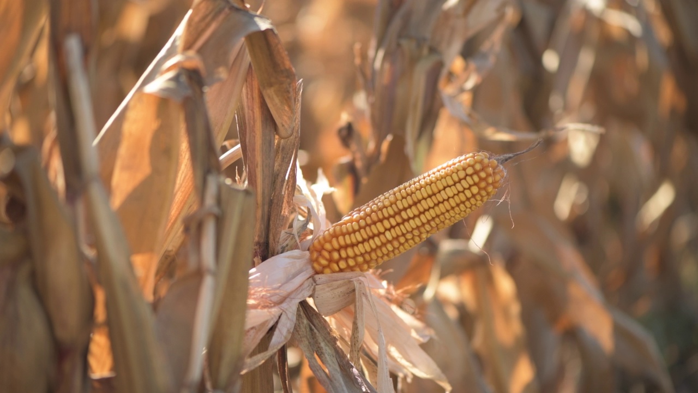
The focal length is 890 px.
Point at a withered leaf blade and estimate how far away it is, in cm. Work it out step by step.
Position in the image: (146, 178)
Edge pixels: (146, 298), (151, 94)
Apparent size = √((151 - 146)² + (298 - 94)²) = 204 px
Actual size ≈ 15.3 cm
Distance from the camera = focal length · actual size / apparent size = 890 · 15.3 / 204 = 66.8 cm
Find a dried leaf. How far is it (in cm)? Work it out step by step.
Position in the image: (231, 286)
Edge pixels: (222, 388), (238, 190)
Apparent size = √((238 - 222)² + (388 - 190)²) = 199 px
Actual size ≈ 14.5 cm
Distance from the camera = focal length · actual size / apparent size = 890 · 14.5 / 199 = 64.8 cm
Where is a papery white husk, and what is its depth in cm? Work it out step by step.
Position in the image: (333, 304)
Edge pixels: (266, 260), (450, 386)
Apparent size = √((450 - 266)² + (386 - 260)²) = 223 px
Actual size ≈ 19.5 cm
Distance from the camera = focal length · actual size / apparent size = 890 · 19.5 / 223 = 77.8 cm
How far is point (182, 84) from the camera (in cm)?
63.7
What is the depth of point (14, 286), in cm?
60.5
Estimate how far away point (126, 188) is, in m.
0.663
